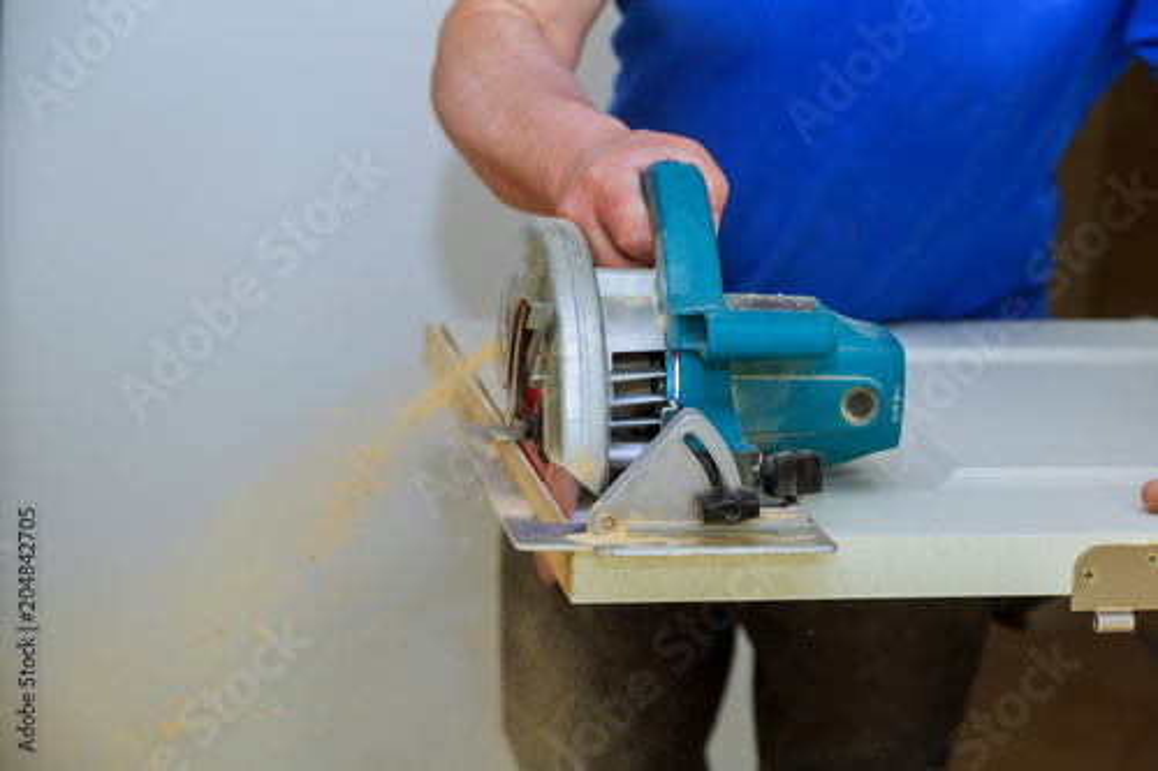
Can you estimate how wide the power tool actually is?
Options: 9.2 inches | 6.3 inches
9.2 inches
Roughly how far is the saw blade guard at (556, 348) from the power tool at (682, 390) in the actual scene?
Options: 3.2 inches | 4.8 inches
3.2 inches
